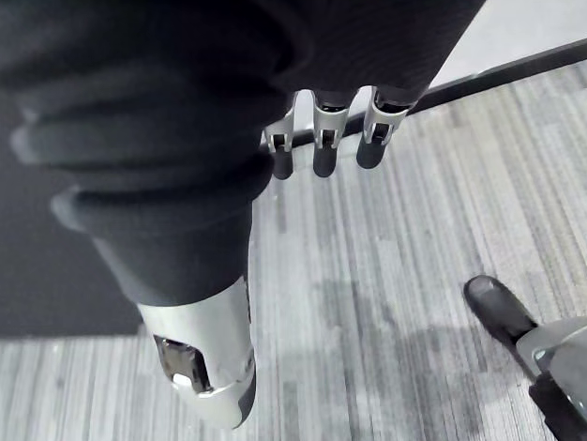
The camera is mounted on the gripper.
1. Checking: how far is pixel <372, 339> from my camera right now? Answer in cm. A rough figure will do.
The depth is 54 cm.
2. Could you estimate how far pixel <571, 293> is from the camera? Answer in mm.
The depth is 470 mm.
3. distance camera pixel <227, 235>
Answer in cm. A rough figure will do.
About 7 cm from the camera.
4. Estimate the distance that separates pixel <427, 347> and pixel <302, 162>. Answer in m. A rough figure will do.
About 0.48 m, straight-line.
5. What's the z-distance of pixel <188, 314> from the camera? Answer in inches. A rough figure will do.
3 in from the camera.
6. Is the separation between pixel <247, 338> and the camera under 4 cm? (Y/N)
N
